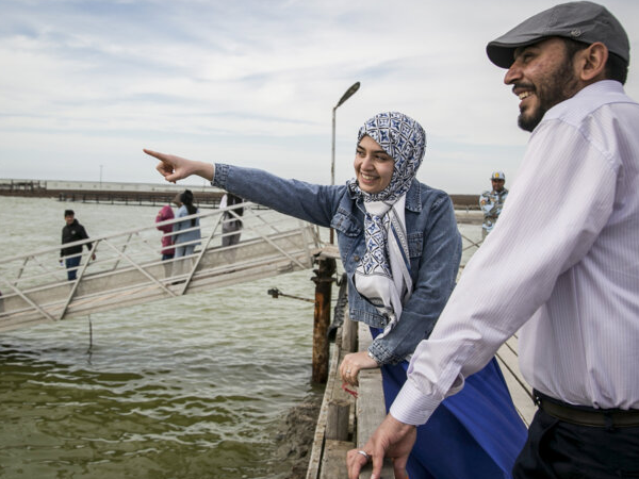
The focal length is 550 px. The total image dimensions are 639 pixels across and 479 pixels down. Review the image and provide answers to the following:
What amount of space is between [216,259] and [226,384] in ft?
7.51

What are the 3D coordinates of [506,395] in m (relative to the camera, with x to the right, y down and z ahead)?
(0.71, 0.60, 2.14)

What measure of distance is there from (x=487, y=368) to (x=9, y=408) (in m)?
8.71

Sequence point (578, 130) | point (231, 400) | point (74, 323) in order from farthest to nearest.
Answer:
point (74, 323), point (231, 400), point (578, 130)

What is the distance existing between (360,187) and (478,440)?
106cm

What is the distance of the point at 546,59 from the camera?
141 centimetres

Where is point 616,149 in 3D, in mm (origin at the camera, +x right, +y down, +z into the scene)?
(631, -192, 1210)

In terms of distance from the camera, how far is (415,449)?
6.66 feet

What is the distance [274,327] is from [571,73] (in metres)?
13.1

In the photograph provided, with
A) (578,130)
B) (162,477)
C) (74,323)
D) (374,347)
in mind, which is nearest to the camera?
(578,130)

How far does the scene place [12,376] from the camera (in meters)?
9.89

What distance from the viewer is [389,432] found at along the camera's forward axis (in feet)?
4.84

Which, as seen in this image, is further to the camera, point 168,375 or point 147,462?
point 168,375

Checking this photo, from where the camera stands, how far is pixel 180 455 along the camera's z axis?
7268 millimetres

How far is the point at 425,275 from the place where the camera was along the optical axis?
7.25ft

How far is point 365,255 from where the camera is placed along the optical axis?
7.33 feet

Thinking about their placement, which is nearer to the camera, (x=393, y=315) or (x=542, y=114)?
(x=542, y=114)

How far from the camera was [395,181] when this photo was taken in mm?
2270

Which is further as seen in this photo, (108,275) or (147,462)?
(108,275)

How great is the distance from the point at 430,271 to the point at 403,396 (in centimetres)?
86

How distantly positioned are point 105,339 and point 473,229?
4814cm

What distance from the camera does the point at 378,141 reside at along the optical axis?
2237 mm

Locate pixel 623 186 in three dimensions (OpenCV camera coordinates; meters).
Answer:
(0.66, -0.11, 1.24)
